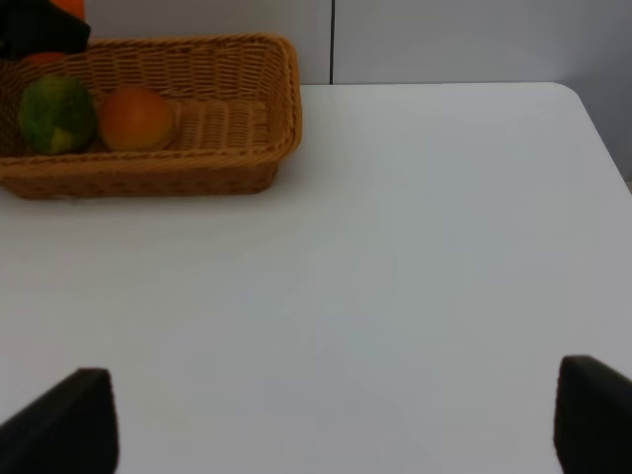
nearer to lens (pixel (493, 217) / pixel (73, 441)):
Pixel (73, 441)
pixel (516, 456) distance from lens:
14.8 inches
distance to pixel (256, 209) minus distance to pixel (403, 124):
-3.5 inches
